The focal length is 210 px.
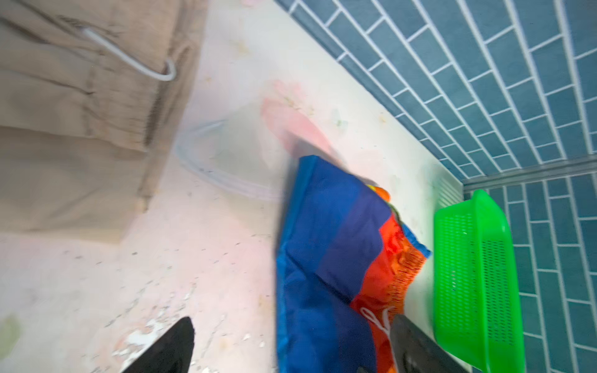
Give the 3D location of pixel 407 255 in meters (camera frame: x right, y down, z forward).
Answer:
(0.185, 0.079, 0.330)

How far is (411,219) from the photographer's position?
49.9 cm

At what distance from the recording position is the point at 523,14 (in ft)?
1.036

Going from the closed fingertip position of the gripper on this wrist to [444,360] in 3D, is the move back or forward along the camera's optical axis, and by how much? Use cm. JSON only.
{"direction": "back", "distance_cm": 3.0}

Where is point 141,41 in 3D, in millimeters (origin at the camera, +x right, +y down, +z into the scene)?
(-129, -130, 180)

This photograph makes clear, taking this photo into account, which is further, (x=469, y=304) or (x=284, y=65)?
(x=469, y=304)

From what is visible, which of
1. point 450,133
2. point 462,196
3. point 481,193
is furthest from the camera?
point 462,196

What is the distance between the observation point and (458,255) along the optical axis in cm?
46.6

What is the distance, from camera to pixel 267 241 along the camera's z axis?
275 millimetres

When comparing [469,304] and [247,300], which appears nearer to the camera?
[247,300]

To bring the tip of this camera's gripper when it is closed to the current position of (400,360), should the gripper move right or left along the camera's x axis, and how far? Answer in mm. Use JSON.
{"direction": "right", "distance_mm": 44}

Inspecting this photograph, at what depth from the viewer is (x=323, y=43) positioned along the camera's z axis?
403 millimetres

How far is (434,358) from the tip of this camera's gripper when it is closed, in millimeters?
55

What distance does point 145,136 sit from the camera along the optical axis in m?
0.191

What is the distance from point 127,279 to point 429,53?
0.558 metres

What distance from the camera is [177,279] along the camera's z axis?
211 mm

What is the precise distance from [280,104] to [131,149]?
7.94 inches

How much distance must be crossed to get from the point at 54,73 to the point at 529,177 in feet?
3.270

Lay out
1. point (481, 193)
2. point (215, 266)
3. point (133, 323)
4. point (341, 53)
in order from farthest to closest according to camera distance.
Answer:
point (481, 193) → point (341, 53) → point (215, 266) → point (133, 323)

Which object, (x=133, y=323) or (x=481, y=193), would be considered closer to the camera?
(x=133, y=323)

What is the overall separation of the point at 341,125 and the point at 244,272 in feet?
0.976

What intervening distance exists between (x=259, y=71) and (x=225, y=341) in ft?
1.070

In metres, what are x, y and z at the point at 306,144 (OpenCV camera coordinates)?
(0.024, -0.086, 0.334)

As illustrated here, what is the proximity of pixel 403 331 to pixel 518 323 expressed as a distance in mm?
722

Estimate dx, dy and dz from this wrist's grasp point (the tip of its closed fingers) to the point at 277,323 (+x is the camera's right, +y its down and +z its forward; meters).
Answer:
(-0.016, 0.095, 0.176)

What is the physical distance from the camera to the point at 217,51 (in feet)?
0.876

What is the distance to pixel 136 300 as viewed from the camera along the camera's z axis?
0.625 feet
